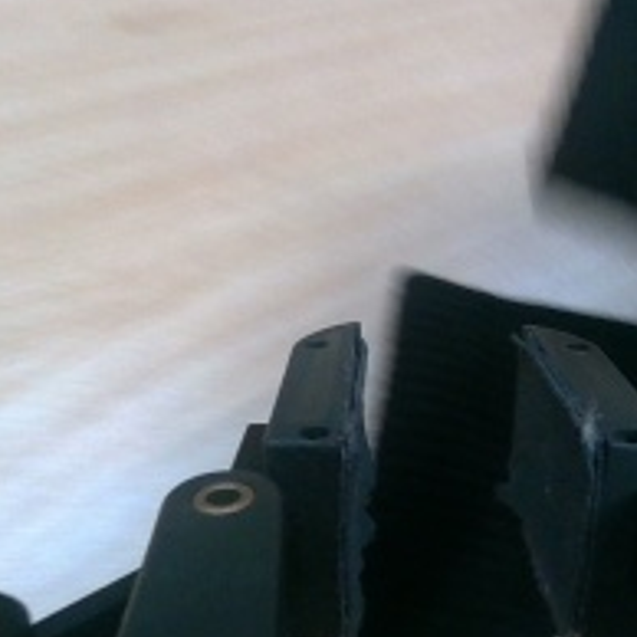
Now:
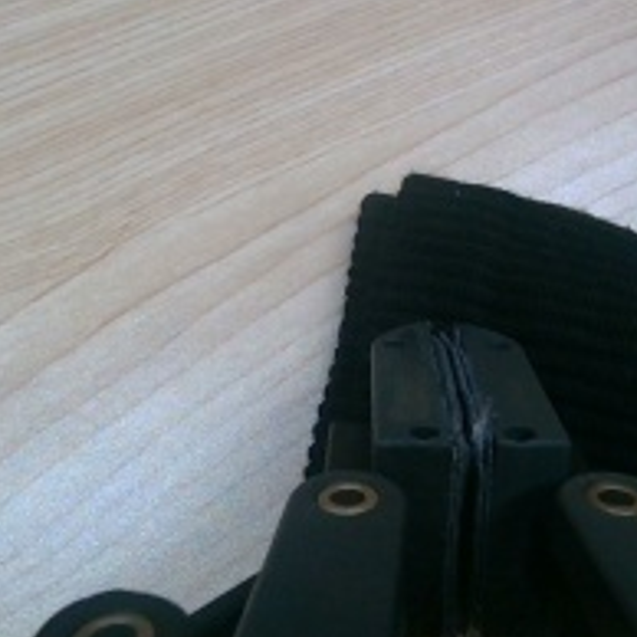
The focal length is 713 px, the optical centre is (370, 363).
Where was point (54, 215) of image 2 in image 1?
[131, 260]
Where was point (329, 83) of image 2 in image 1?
[390, 165]
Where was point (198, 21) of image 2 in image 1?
[273, 96]
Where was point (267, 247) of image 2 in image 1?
[328, 309]
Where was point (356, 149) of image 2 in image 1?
[412, 227]
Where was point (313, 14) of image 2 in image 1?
[378, 101]
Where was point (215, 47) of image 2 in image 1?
[287, 121]
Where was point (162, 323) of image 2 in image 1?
[228, 369]
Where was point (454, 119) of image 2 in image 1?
[502, 209]
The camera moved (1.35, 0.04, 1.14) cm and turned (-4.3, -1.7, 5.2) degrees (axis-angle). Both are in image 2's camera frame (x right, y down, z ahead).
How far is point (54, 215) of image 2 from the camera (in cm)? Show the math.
Match in image 1: (131, 260)
Lens distortion: small
Without the rotation = (131, 260) rotated by (4.3, 1.7, -5.2) degrees = (141, 227)
Disparity in x = 141 − 54 = 87 px
Pixels from centre = 141 − 370 = -229 px
Depth = (focal length × move right − pixels from centre × move ahead) / disparity = (713 × 1.35 − (-229) × 1.14) / 87 = (962.55 − (-261.06)) / 87 = 1223.61 / 87 = 14.1 cm
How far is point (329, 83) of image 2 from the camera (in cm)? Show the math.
Match in image 1: (390, 165)
Lens distortion: small
Without the rotation = (390, 165) rotated by (4.3, 1.7, -5.2) degrees = (391, 104)
Disparity in x = 391 − 329 = 62 px
Pixels from centre = 391 − 370 = 21 px
Depth = (focal length × move right − pixels from centre × move ahead) / disparity = (713 × 1.35 − 21 × 1.14) / 62 = (962.55 − 23.94) / 62 = 938.61 / 62 = 15.1 cm
